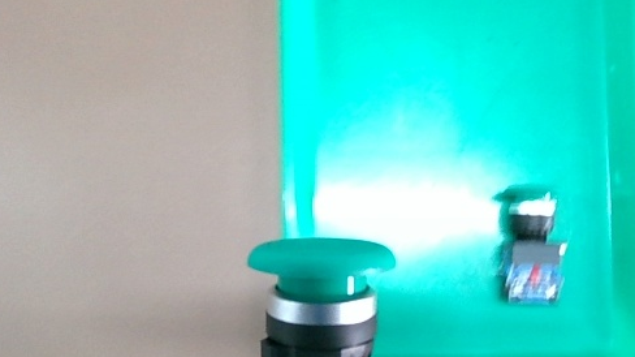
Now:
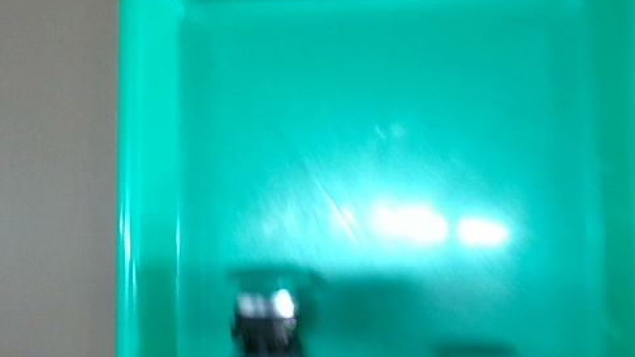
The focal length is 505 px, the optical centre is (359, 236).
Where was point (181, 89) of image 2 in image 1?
[313, 16]
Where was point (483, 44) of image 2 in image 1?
out of view
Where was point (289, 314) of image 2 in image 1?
moved
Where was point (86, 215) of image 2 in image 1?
[244, 106]
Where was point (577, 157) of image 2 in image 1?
[594, 64]
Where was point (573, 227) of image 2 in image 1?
[591, 113]
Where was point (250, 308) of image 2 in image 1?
moved
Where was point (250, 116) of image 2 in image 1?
[363, 35]
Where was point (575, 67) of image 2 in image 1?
[593, 1]
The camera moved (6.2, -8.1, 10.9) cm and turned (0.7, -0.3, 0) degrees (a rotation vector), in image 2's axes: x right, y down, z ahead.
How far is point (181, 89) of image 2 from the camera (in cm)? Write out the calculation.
Same point in image 1: (313, 16)
Lens distortion: small
Without the rotation = (313, 16) rotated by (-0.7, 0.3, 0) degrees = (316, 23)
Disparity in x = 316 − 181 = 135 px
Pixels from centre = 316 − 359 = -43 px
Depth = (focal length × move right − pixels from centre × move ahead) ÷ disparity = (505 × 6.2 − (-43) × 10.9) ÷ 135 = (3131 − (-468.7)) ÷ 135 = 3599.7 ÷ 135 = 26.7 cm
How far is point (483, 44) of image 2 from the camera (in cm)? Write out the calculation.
Same point in image 1: out of view, so can't triangulate
Estimated depth ≈ 26.2 cm
